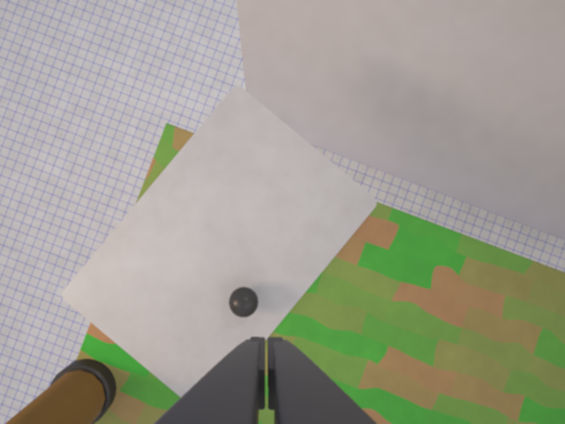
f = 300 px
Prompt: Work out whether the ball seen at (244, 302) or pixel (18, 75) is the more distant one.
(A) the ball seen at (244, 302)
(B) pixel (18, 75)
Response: B

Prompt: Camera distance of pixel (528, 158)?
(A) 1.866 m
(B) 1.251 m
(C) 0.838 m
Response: C

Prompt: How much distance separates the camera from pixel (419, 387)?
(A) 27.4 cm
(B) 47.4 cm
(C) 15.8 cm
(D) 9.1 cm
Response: B

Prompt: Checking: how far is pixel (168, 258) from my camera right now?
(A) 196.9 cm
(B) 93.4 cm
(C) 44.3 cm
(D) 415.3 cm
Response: C

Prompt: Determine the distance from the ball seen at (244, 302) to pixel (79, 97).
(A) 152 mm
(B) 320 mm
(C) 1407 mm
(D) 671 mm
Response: C

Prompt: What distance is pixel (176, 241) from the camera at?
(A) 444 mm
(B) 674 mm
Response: A

